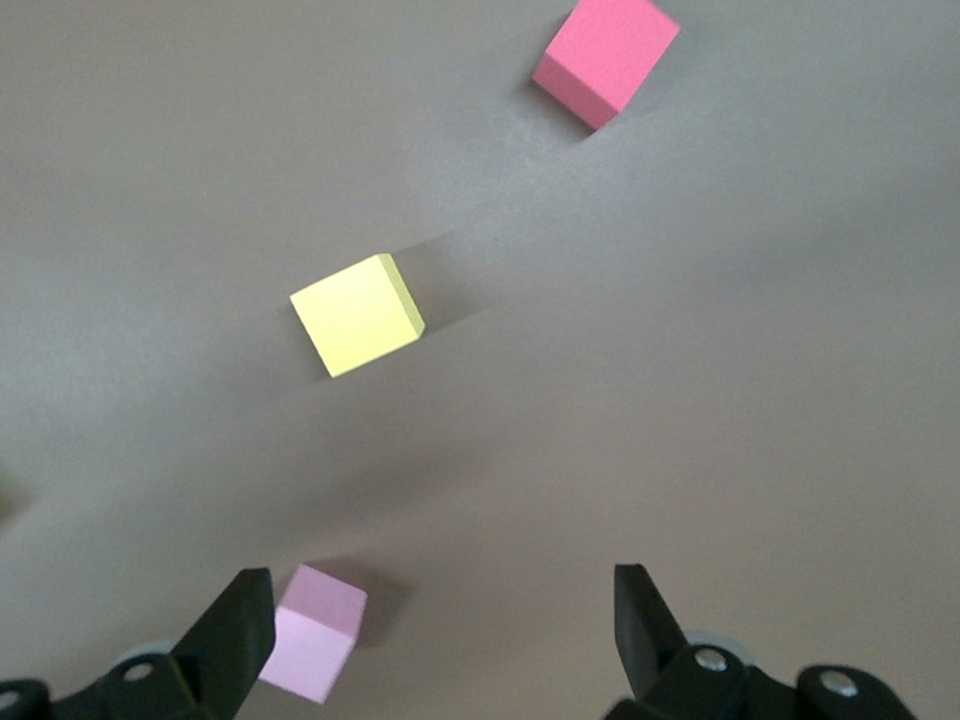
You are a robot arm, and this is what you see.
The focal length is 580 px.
Is the claim 'the pink block at (x=321, y=608) is not on the right side of the photo' correct? Answer: yes
Which of the yellow block at (x=357, y=314) or the pink block at (x=321, y=608) leaves more empty space between itself and the top of the image? Answer: the pink block
